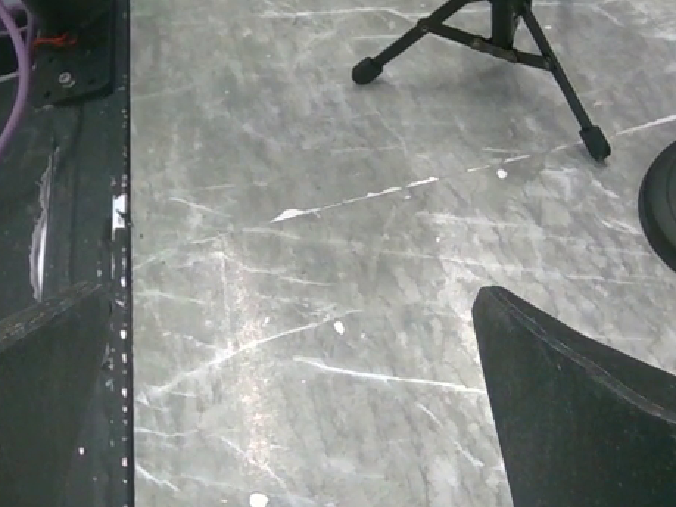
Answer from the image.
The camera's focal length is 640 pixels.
How far back from the lens is pixel <103, 226> in millimetres?
452 mm
From the camera's viewpoint, is pixel <47, 176> closer in than pixel <572, 186>? Answer yes or no.
No
From pixel <446, 154>, how far is pixel <601, 49> in millimetres?
132 mm
Report the depth value at pixel <71, 280>. (in millimetres)
436 mm
